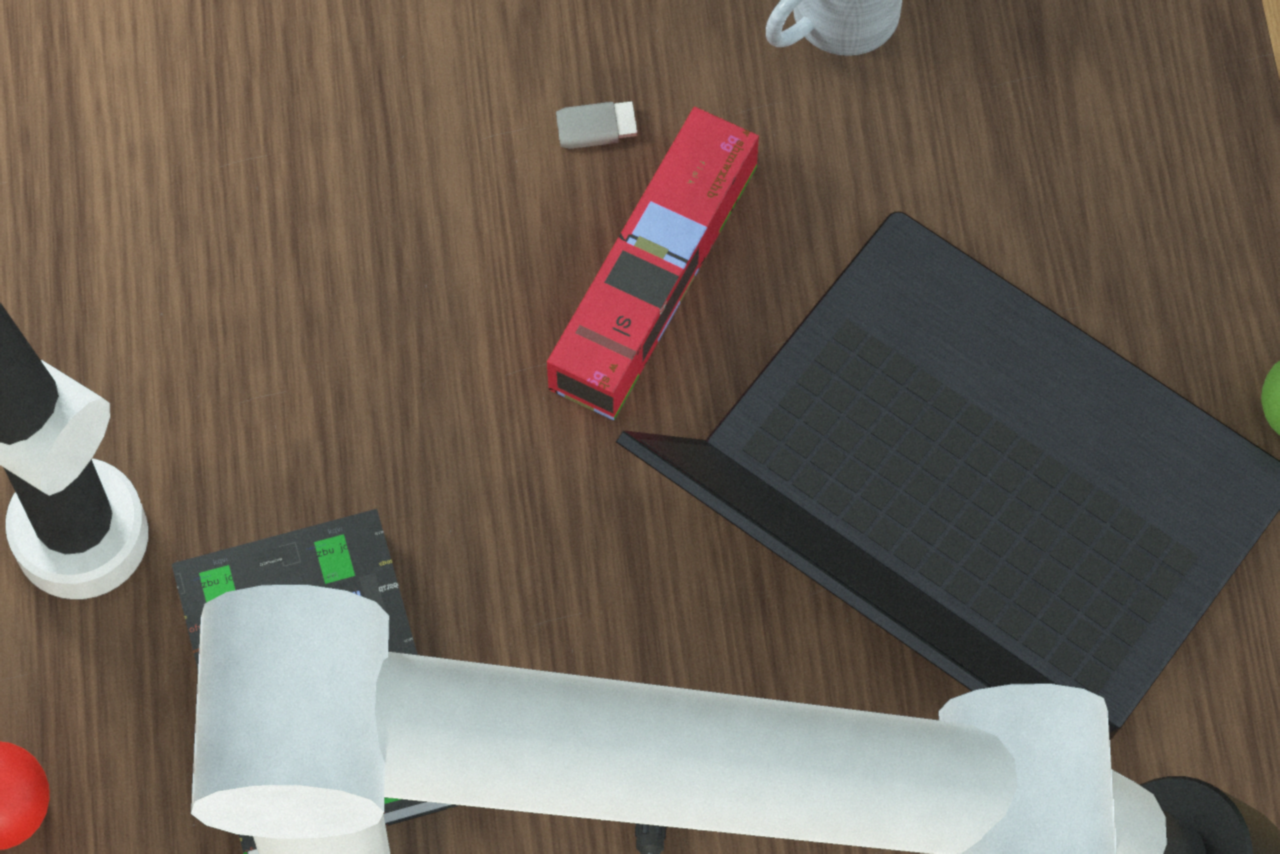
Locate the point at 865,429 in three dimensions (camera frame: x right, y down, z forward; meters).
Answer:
(0.139, 0.002, 1.959)

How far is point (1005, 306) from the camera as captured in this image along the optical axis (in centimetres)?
199.2

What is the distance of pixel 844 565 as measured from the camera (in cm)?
180.8

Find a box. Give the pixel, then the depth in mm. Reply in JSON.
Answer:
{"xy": [652, 263], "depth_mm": 1968}

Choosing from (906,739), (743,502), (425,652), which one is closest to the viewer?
(906,739)

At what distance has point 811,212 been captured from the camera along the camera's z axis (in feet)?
6.664

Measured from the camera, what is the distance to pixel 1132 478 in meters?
1.946

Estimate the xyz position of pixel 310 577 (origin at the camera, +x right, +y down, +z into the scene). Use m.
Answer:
(-0.198, 0.090, 1.905)

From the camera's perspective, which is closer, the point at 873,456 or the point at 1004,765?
the point at 1004,765

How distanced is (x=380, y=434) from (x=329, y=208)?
0.162 m

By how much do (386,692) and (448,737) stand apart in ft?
0.095

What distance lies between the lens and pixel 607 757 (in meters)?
1.189

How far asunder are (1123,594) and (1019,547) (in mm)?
68

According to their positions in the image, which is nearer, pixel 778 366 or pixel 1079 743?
pixel 1079 743

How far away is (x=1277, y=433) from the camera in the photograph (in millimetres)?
1971

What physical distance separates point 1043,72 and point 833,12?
0.490 ft

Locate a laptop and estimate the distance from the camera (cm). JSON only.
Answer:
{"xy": [982, 477], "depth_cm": 194.6}

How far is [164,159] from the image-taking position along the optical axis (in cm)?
204.6

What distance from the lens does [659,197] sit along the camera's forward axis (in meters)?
1.986
